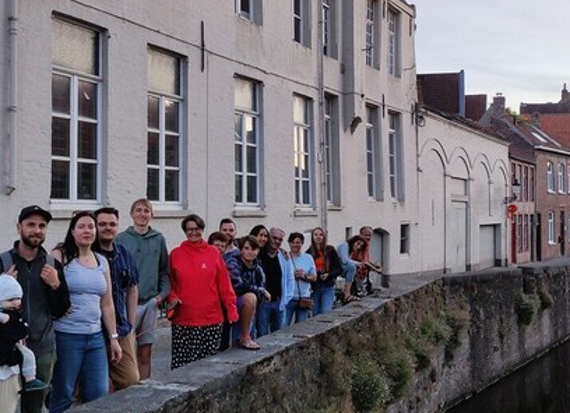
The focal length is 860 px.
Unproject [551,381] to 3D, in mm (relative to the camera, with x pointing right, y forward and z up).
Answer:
(5786, 19349, -3817)

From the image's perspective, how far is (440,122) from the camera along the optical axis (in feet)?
75.1

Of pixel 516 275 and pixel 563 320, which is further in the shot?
pixel 563 320

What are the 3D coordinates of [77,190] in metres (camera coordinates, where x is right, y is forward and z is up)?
(-2.37, 9.65, 0.18)

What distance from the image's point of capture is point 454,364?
46.8 feet

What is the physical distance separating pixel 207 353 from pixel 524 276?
14.2 metres

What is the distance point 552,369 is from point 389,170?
19.3 feet

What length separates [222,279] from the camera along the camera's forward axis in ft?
21.7

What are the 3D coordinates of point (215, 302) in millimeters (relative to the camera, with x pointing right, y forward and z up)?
(-531, 6557, -729)

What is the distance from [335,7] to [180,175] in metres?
6.95

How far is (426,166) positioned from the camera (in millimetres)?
22038

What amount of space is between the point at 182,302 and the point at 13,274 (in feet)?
7.60

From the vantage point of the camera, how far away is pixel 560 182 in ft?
131

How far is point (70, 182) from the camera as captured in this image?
31.1 feet

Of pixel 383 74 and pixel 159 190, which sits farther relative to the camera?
pixel 383 74

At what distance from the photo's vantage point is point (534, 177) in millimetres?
35633

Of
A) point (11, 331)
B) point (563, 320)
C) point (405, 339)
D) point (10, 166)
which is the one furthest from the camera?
point (563, 320)

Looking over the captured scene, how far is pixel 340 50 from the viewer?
1721 centimetres

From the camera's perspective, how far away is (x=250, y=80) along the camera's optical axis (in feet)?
45.0

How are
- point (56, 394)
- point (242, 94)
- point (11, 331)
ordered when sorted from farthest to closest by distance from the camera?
point (242, 94) → point (56, 394) → point (11, 331)

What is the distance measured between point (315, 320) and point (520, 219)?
2679 cm

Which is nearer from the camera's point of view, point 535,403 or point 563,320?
point 535,403

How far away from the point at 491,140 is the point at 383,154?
1011 cm
